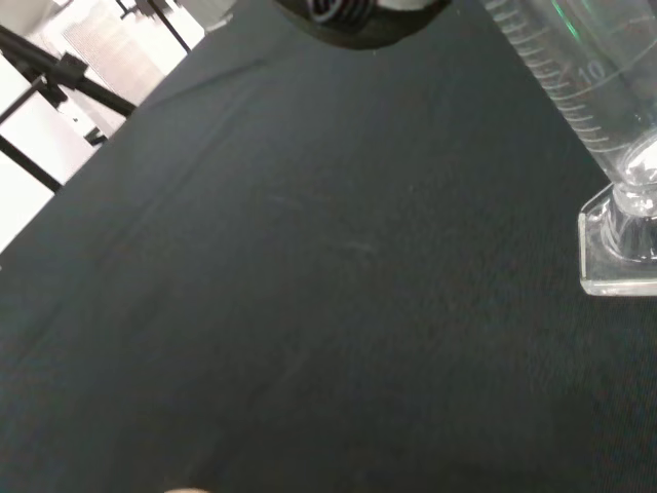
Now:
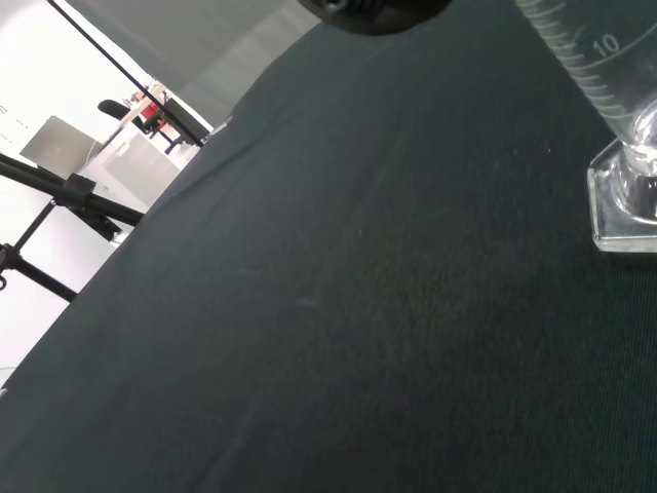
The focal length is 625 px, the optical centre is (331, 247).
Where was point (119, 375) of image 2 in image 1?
[146, 275]
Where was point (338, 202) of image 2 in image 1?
[381, 151]
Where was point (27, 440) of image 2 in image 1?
[42, 321]
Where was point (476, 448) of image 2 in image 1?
[539, 400]
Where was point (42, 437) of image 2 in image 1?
[62, 321]
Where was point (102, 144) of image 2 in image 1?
[60, 6]
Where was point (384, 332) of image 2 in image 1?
[444, 289]
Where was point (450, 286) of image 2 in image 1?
[509, 260]
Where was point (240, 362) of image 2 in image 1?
[291, 288]
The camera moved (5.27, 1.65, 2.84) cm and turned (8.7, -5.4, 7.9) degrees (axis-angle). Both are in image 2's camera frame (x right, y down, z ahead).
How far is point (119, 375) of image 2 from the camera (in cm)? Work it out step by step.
In image 1: (146, 275)
Lens distortion: small
Without the rotation = (146, 275) rotated by (-8.7, 5.4, -7.9) degrees = (217, 391)
Parallax in x = 217 - 119 = 98 px
Pixels from centre = 217 - 331 = -114 px
Depth = (focal length × move right - pixels from centre × move ahead) / parallax = (625 × 5.27 - (-114) × 2.84) / 98 = (3293.75 - (-323.76)) / 98 = 3617.51 / 98 = 36.9 cm
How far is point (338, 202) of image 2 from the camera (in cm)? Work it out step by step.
In image 1: (381, 151)
Lens distortion: small
Without the rotation = (381, 151) rotated by (-8.7, 5.4, -7.9) degrees = (433, 236)
Parallax in x = 433 - 338 = 95 px
Pixels from centre = 433 - 331 = 102 px
Depth = (focal length × move right - pixels from centre × move ahead) / parallax = (625 × 5.27 - 102 × 2.84) / 95 = (3293.75 - 289.68) / 95 = 3004.07 / 95 = 31.6 cm
